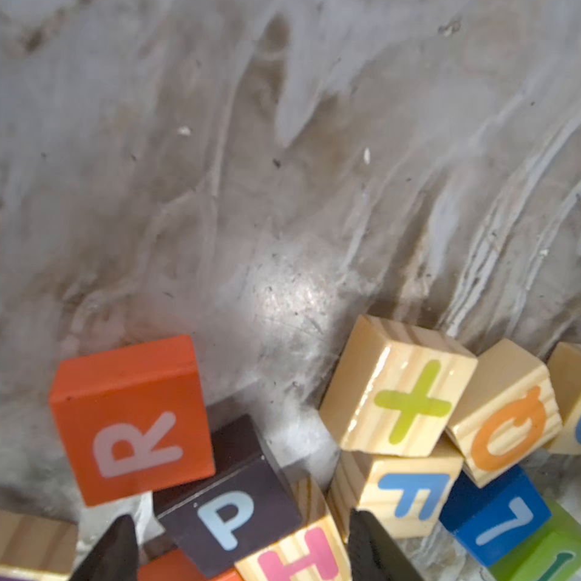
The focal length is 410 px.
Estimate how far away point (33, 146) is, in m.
0.07
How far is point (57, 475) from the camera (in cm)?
10.4
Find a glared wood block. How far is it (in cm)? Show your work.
Location: (402, 374)
Edges: (336, 367), (449, 415)
Size in pixels = sqrt((449 - 336)^2 + (415 - 367)^2) = 123 px
Actual size ≈ 3.2 cm
Distance from the camera = focal length * actual size / size in pixels = 410 * 3.2 / 123 = 10.7 cm
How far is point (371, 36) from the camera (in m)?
0.08
